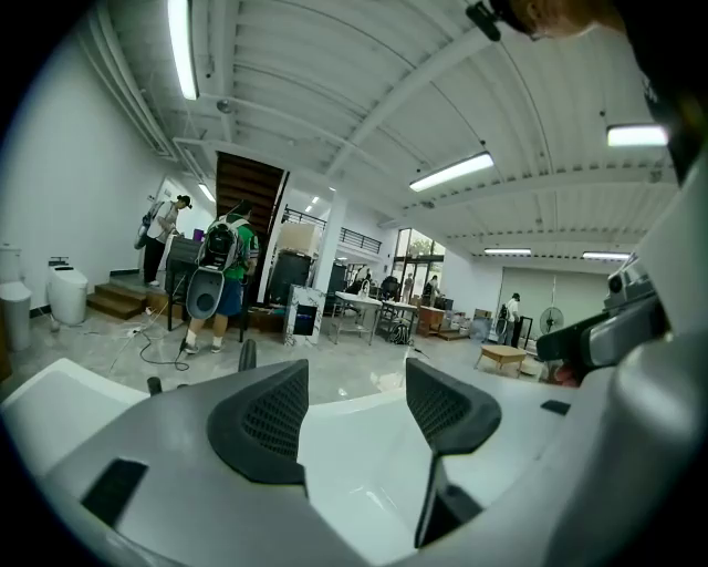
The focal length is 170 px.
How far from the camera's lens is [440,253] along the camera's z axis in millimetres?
5095

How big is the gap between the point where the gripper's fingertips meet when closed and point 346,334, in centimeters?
319.0

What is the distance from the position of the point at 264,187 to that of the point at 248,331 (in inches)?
105.52

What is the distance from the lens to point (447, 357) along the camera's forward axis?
113.27 inches

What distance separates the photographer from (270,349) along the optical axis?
6.140ft

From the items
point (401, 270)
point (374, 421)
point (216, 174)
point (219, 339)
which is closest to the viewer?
point (374, 421)

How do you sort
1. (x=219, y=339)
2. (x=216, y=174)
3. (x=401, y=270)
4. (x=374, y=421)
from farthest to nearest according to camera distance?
(x=401, y=270), (x=216, y=174), (x=219, y=339), (x=374, y=421)

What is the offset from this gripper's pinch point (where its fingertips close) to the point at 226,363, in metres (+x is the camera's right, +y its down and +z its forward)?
(-1.296, 0.755, 1.183)

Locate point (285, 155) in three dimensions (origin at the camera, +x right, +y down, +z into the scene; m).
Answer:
(-1.128, -1.990, 2.148)

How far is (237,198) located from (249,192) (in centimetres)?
29.9

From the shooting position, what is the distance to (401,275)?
18.328ft

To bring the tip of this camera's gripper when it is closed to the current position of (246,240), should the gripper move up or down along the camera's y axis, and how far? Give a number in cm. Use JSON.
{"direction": "up", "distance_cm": 44.1}

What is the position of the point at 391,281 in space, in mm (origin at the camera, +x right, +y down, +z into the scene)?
(995, 7, 4885)

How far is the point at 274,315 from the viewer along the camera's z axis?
2.407 m

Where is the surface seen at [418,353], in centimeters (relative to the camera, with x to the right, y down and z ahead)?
(113.4, 134.1, 285.4)

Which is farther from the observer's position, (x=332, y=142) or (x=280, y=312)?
(x=280, y=312)

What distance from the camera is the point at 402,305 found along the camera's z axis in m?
3.506

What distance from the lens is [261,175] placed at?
2555mm

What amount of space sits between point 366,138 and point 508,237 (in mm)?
3907

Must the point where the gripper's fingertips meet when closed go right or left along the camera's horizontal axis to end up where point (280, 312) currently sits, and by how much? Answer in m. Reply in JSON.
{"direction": "left", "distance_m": 1.225}

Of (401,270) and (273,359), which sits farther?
(401,270)

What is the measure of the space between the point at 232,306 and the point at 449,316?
19.297 feet

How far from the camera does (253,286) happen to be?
8.473 ft

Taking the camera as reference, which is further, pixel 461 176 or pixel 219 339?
pixel 461 176

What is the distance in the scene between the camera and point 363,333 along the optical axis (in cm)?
344.5

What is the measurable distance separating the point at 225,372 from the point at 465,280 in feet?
22.675

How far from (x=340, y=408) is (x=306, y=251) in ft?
12.110
